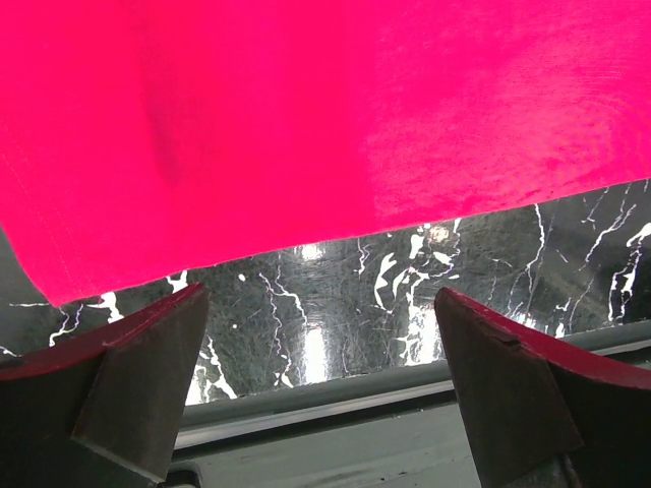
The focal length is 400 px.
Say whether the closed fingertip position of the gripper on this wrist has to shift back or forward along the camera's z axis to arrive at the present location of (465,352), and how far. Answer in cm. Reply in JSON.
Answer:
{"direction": "back", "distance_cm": 2.7}

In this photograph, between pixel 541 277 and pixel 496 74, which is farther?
pixel 541 277

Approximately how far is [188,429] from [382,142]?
0.204 metres

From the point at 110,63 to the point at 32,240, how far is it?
8.1 centimetres

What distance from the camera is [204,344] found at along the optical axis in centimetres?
21.1

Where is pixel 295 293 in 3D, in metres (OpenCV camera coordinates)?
(-0.017, 0.024, 0.210)

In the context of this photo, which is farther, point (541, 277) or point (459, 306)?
point (541, 277)

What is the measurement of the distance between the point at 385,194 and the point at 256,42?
0.088m

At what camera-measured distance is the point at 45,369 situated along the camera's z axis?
0.069 meters

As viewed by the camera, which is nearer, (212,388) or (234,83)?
(234,83)

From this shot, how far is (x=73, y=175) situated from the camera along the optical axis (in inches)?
6.24

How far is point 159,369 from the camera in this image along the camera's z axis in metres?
0.106

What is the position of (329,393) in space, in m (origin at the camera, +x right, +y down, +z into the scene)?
(0.001, 0.094, 0.256)

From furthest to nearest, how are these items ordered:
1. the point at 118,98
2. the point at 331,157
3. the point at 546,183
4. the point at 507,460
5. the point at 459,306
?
the point at 546,183
the point at 331,157
the point at 118,98
the point at 459,306
the point at 507,460

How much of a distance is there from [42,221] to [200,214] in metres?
0.064

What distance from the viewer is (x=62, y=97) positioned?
14.6cm

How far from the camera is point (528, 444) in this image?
8.4 centimetres

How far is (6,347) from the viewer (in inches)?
7.32

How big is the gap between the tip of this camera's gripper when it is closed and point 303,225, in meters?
0.052

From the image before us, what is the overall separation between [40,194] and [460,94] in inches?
7.27

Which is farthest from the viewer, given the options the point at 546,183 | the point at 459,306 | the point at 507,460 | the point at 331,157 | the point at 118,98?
the point at 546,183

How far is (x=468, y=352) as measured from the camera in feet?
0.391

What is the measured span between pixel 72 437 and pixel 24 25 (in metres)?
0.140

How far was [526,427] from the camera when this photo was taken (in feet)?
0.279

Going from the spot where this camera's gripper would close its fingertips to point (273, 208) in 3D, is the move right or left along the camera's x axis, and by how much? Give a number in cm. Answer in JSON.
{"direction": "left", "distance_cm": 2.3}

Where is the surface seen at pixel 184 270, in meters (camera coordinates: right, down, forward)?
(-0.068, 0.011, 0.190)

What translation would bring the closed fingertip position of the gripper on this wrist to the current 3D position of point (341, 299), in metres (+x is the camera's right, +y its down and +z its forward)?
(0.010, 0.009, 0.070)
